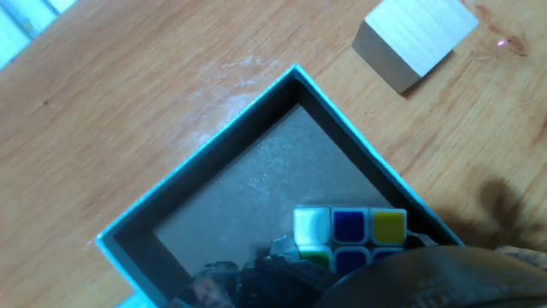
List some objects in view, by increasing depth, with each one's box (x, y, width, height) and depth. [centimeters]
1. wooden cube block: [353, 0, 126, 93]; 23.2 cm
2. teal open box: [96, 64, 366, 243]; 27.8 cm

